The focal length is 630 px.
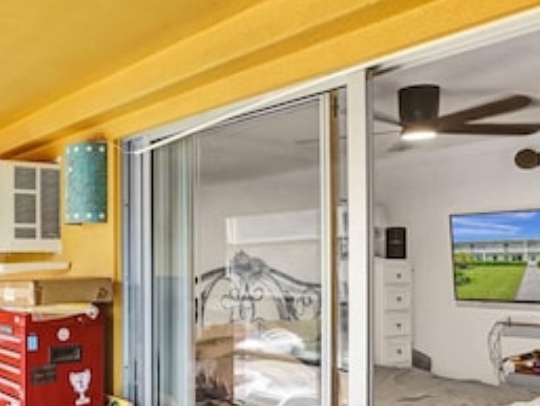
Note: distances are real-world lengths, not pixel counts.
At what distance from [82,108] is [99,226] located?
0.48 m

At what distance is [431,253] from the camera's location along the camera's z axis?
112 inches

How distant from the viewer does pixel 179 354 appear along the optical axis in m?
2.34

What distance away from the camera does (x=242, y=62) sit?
192 cm

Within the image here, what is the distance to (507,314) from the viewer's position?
290 centimetres

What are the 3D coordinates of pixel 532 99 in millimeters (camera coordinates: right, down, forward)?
(936, -362, 2750)

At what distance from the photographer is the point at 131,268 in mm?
2472

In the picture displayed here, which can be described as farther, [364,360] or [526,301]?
[526,301]

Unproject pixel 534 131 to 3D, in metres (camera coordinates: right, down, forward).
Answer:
(1.01, -0.26, 2.94)

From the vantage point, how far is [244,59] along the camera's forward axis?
1.90m

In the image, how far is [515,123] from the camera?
9.66 feet

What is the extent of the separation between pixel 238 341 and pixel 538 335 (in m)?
1.29

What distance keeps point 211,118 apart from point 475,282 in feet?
4.73

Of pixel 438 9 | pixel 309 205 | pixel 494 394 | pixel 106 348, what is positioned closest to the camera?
pixel 438 9

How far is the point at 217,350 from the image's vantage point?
2266 mm

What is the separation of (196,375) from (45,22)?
1.34 m

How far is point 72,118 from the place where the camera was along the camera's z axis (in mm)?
2477

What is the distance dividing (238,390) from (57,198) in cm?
123

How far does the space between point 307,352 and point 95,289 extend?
899mm

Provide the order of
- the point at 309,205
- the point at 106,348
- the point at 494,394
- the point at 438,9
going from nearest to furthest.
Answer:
the point at 438,9 < the point at 309,205 < the point at 106,348 < the point at 494,394

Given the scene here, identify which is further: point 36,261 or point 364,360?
point 36,261

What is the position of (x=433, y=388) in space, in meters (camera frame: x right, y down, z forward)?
(0.66, 0.79, 2.82)

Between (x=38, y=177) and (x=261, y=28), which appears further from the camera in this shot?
(x=38, y=177)
